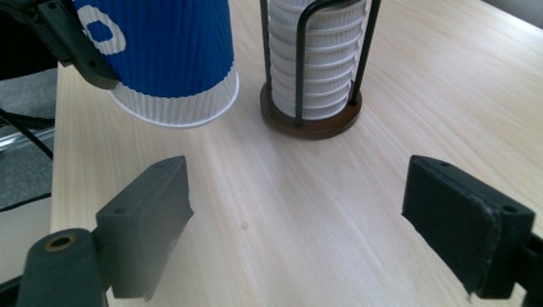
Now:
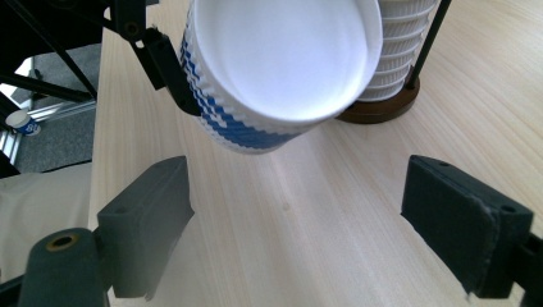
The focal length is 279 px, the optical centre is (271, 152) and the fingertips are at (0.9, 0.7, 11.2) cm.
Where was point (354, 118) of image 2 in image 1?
[304, 135]
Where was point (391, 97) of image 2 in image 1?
[336, 114]
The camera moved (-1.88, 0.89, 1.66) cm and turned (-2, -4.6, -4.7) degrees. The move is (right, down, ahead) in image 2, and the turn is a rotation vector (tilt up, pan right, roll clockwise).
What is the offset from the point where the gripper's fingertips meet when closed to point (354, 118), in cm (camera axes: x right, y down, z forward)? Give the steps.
Same point in image 1: (304, 135)
Lens distortion: small
Without the rotation = (304, 135) rotated by (2, 4.6, 4.7) degrees = (329, 129)
Parallax in x = 329 − 354 = -25 px
Pixels from centre = 329 − 271 = 58 px
Depth = (focal length × move right − pixels from centre × move ahead) ÷ parallax = (279 × (-1.88) − 58 × 1.66) ÷ (-25) = (-524.52 − 96.28) ÷ (-25) = -620.8 ÷ (-25) = 24.8 cm
Right of the camera = (x − centre x) × depth ÷ focal length = (354 − 271) × 24.8 ÷ 279 = 7.4 cm
Down from the camera = (y − centre y) × depth ÷ focal length = (118 − 152) × 24.8 ÷ 279 = -3.0 cm
Offset = (right, down, depth) − fingertips = (7.4, -3.0, 24.8) − (0.9, 0.7, 11.2) = (6.5, -3.7, 13.6) cm
Would the fingertips close on that exact spot? no
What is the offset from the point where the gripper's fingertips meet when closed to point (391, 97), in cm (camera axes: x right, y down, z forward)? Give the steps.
Same point in image 1: (336, 114)
Lens distortion: small
Without the rotation = (336, 114) rotated by (2, 4.6, 4.7) degrees = (364, 110)
Parallax in x = 364 − 391 = -27 px
Pixels from centre = 364 − 271 = 93 px
Depth = (focal length × move right − pixels from centre × move ahead) ÷ parallax = (279 × (-1.88) − 93 × 1.66) ÷ (-27) = (-524.52 − 154.38) ÷ (-27) = -678.9 ÷ (-27) = 25.1 cm
Right of the camera = (x − centre x) × depth ÷ focal length = (391 − 271) × 25.1 ÷ 279 = 10.8 cm
Down from the camera = (y − centre y) × depth ÷ focal length = (97 − 152) × 25.1 ÷ 279 = -4.9 cm
Offset = (right, down, depth) − fingertips = (10.8, -4.9, 25.1) − (0.9, 0.7, 11.2) = (9.9, -5.6, 13.9) cm
Would the fingertips close on that exact spot? no
